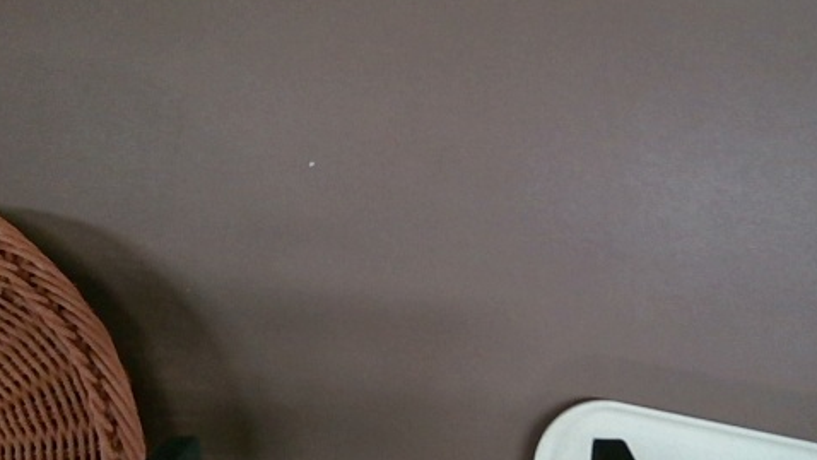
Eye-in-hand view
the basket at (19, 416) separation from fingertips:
26 cm
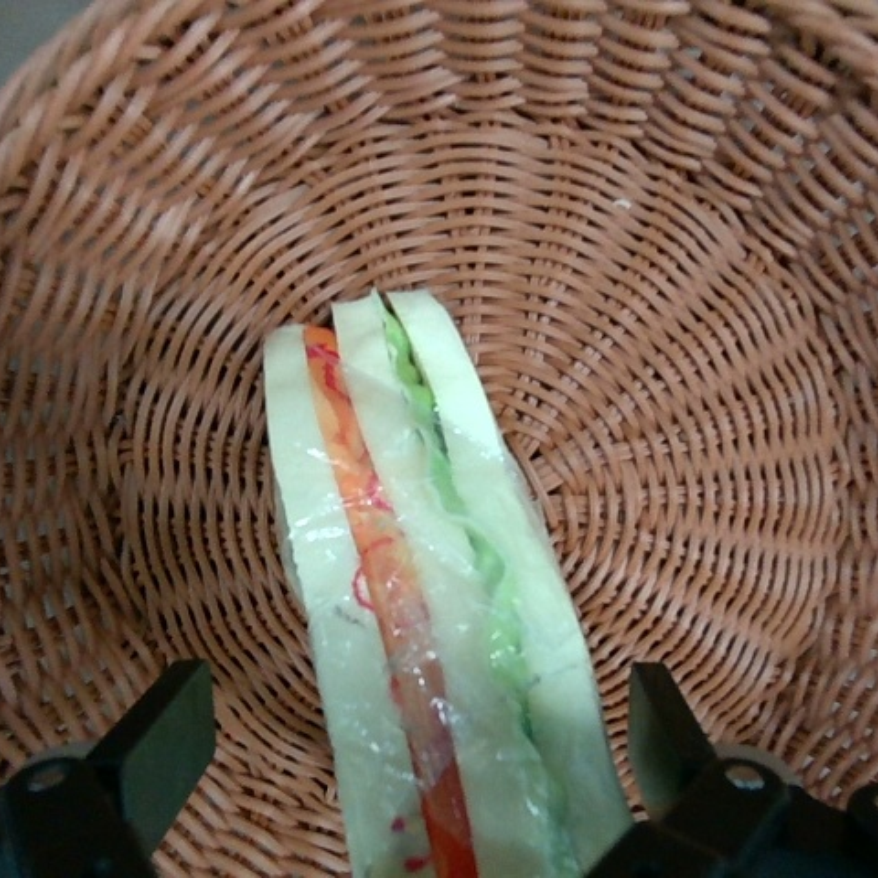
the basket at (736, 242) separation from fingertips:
14 cm
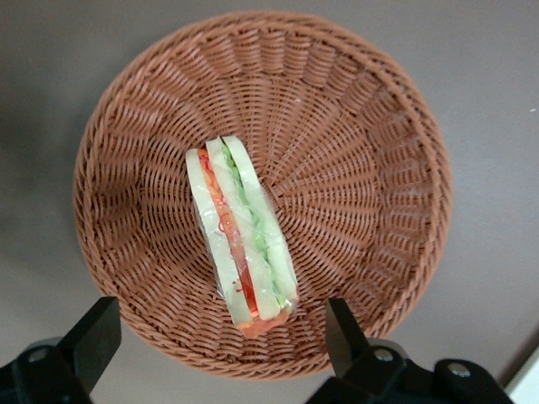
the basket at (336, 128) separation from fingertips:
19 cm
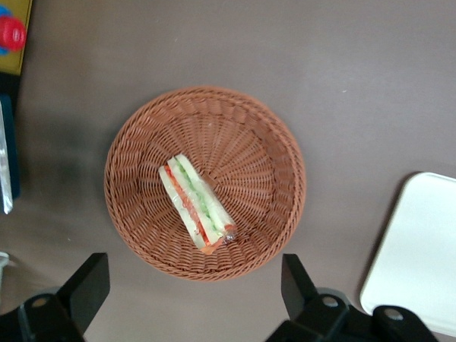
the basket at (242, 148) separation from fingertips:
30 cm
